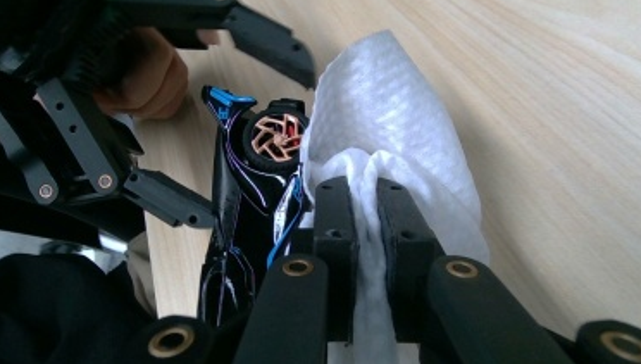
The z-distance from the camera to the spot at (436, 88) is 160 millimeters.
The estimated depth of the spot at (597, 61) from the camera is 132 millimeters.
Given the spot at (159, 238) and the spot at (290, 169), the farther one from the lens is the spot at (159, 238).
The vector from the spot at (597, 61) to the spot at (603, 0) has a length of 27 millimeters.
